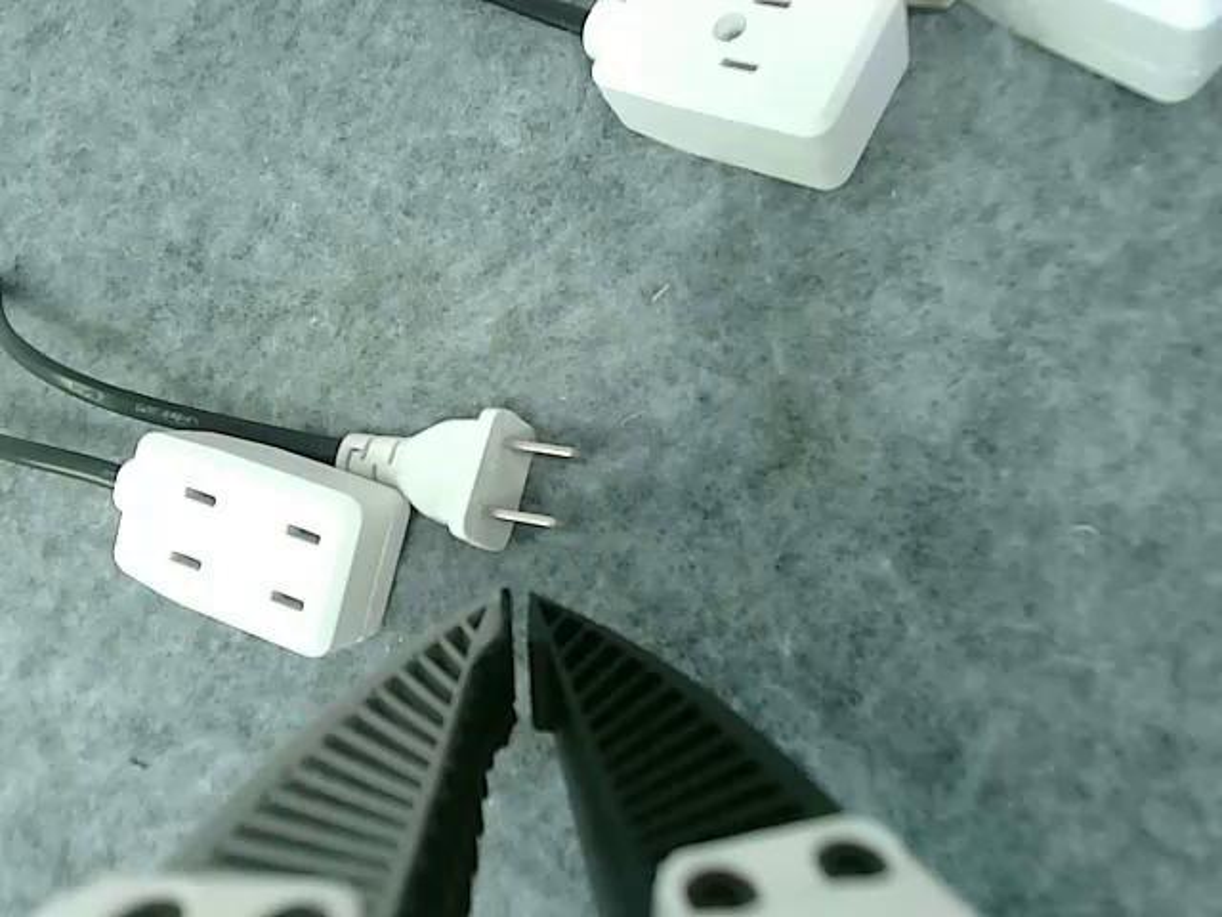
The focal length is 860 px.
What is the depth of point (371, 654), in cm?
16.4
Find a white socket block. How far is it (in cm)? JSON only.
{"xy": [260, 541], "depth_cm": 15.1}
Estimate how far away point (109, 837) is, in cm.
17.5
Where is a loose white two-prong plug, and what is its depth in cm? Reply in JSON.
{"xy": [461, 480], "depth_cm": 14.9}
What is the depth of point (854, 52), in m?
0.133
